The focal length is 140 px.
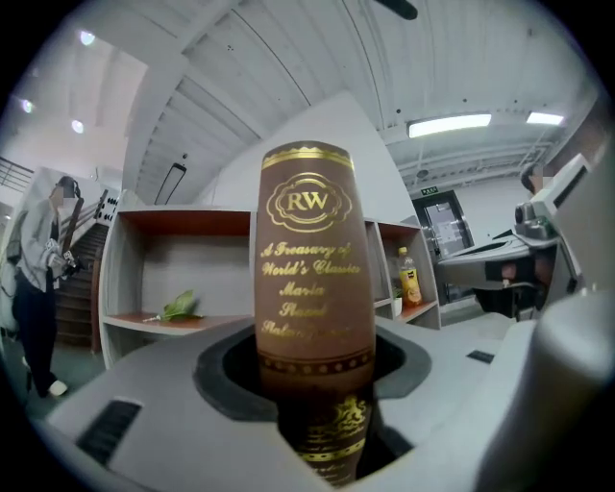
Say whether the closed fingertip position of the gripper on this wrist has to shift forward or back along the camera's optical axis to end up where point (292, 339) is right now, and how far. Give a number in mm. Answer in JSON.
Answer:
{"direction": "back", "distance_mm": 55}

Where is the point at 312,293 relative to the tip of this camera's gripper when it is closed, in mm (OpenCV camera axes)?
(-7, -33, -52)

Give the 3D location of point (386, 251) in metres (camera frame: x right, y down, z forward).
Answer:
(0.303, 0.027, 0.527)

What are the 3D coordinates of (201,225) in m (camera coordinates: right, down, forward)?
(-0.239, -0.042, 0.277)

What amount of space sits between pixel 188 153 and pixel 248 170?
105.6cm

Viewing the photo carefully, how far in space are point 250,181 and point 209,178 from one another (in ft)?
4.14

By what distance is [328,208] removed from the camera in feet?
0.21

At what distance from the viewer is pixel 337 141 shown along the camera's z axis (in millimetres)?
890

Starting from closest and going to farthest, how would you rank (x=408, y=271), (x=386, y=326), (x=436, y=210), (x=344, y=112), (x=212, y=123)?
(x=386, y=326) → (x=408, y=271) → (x=344, y=112) → (x=212, y=123) → (x=436, y=210)

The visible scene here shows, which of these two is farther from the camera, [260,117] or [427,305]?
[260,117]

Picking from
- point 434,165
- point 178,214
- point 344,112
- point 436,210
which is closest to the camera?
point 178,214

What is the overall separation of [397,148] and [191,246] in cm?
251.8

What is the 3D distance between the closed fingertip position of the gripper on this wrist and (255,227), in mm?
199

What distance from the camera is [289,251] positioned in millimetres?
61

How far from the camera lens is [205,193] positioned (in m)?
1.92

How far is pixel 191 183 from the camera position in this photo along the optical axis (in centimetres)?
190.4

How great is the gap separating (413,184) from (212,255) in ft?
10.90

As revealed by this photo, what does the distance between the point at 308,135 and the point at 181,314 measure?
4.477ft

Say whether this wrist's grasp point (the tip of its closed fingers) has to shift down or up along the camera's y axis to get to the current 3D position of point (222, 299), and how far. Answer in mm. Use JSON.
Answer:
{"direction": "down", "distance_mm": 78}

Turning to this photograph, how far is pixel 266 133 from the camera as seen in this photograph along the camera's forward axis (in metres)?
1.29

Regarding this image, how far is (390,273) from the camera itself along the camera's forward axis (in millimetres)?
503

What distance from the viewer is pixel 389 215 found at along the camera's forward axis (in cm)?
63.4

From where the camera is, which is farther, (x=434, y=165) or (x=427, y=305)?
(x=434, y=165)

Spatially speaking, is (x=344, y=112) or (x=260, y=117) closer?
(x=344, y=112)

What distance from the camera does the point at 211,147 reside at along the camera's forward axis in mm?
1457

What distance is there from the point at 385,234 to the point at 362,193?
0.34 m

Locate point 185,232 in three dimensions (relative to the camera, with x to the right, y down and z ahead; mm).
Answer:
(-303, -30, 293)
